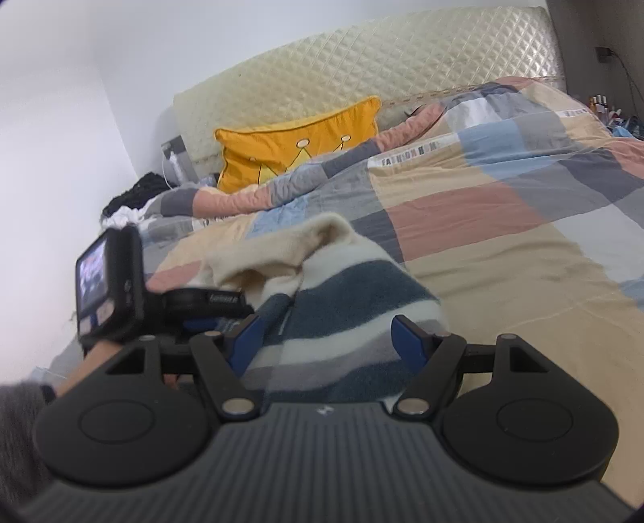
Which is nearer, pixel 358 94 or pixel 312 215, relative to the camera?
pixel 312 215

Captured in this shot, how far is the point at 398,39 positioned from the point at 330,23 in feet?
1.025

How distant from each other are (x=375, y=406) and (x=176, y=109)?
4.950 ft

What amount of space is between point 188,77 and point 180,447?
1.577m

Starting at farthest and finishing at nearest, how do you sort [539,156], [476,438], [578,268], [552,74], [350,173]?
1. [552,74]
2. [350,173]
3. [539,156]
4. [578,268]
5. [476,438]

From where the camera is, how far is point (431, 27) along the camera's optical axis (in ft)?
2.888

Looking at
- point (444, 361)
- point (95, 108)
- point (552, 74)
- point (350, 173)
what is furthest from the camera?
point (95, 108)

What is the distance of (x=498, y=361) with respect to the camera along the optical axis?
2.75 inches

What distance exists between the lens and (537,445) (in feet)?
0.119

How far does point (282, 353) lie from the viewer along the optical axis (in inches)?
11.07

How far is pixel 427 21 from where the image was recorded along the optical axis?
0.873m

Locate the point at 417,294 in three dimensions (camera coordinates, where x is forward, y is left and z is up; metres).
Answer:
(0.276, -0.085, -0.045)

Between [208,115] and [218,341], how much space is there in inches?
52.37

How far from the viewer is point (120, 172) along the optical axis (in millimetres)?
1331

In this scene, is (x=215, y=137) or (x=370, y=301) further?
(x=215, y=137)

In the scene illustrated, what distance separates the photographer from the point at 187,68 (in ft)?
3.773

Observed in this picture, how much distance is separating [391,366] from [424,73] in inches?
44.38

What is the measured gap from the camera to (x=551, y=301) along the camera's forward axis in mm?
241

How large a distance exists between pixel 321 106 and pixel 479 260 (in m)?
0.957

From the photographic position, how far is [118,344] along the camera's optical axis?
20.5 cm

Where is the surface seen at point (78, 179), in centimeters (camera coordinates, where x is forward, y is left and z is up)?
(104.2, 121.6, 33.3)

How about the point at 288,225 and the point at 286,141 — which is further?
the point at 286,141

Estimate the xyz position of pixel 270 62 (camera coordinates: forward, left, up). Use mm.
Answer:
(1028, 237, 752)
